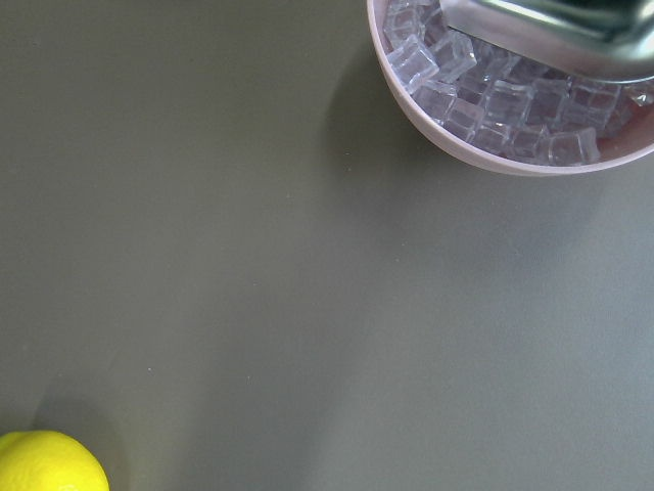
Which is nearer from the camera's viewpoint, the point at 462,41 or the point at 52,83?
the point at 462,41

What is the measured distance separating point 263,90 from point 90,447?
0.945 ft

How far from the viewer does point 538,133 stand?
288 millimetres

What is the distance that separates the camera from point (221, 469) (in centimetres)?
33.1

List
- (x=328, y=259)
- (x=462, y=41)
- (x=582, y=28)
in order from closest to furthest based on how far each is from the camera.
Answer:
(x=582, y=28) → (x=462, y=41) → (x=328, y=259)

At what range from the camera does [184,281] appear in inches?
13.57

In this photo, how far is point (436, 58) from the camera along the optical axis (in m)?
0.295

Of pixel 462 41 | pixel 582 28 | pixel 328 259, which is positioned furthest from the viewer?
pixel 328 259

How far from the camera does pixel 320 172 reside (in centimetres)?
34.9

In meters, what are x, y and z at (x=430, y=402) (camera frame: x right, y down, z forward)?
(0.071, 0.110, 0.329)

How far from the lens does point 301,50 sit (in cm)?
35.9

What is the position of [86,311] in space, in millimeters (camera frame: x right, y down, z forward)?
(-177, 49, 345)

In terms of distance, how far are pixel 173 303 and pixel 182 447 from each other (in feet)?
0.333

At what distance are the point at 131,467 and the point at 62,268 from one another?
5.99 inches

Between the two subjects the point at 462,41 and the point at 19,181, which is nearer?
the point at 462,41

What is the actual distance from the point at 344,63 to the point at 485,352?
0.770 feet

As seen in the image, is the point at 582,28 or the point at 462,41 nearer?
the point at 582,28

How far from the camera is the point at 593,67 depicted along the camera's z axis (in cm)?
26.2

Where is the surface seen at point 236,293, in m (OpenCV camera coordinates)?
(-0.066, 0.036, 0.343)

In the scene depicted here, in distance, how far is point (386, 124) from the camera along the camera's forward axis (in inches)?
13.81

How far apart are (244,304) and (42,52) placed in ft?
0.831

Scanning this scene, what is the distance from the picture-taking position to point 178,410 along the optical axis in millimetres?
336

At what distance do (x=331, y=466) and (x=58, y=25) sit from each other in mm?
392
